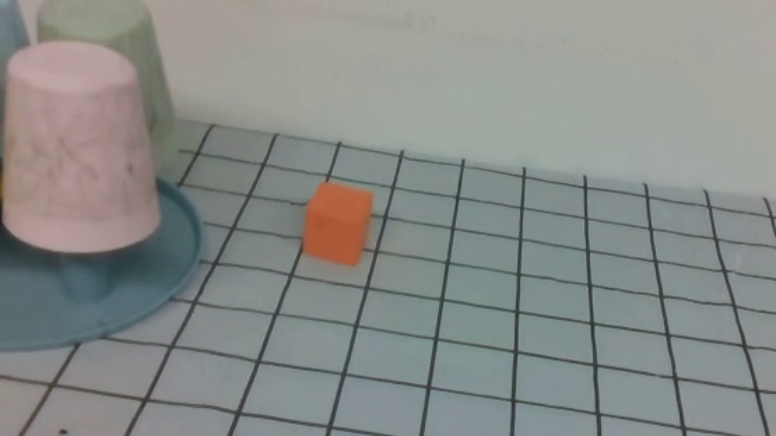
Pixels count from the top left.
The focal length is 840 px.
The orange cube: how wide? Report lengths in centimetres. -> 4.0
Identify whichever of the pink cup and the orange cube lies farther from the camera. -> orange cube
